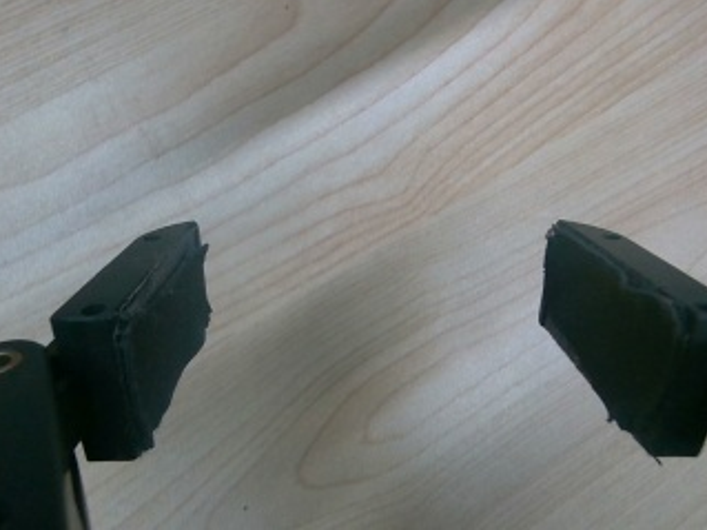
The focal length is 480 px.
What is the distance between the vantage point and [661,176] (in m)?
0.156

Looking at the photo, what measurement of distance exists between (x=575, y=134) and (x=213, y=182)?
114 millimetres

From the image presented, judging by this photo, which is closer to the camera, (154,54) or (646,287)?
(646,287)

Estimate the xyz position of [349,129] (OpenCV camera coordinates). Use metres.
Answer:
(-0.001, -0.041, 0.147)

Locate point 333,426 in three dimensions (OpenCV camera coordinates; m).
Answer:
(-0.006, 0.045, 0.135)

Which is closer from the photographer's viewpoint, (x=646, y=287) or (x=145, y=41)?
(x=646, y=287)

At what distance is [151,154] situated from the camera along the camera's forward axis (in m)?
0.139

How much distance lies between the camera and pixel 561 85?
15.6 centimetres

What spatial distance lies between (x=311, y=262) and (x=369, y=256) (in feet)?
0.056

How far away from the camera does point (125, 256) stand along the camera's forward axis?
0.287 feet

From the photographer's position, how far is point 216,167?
5.55 inches

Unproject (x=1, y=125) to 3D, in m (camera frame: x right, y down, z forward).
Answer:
(-0.102, -0.040, 0.136)

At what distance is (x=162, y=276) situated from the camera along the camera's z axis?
0.083 m

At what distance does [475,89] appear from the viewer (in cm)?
15.3

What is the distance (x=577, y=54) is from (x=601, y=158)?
36 millimetres

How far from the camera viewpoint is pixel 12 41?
5.47 inches

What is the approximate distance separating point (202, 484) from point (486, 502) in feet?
0.260

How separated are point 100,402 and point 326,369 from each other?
0.073 metres

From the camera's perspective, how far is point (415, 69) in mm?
151

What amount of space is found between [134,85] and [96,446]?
0.109 m
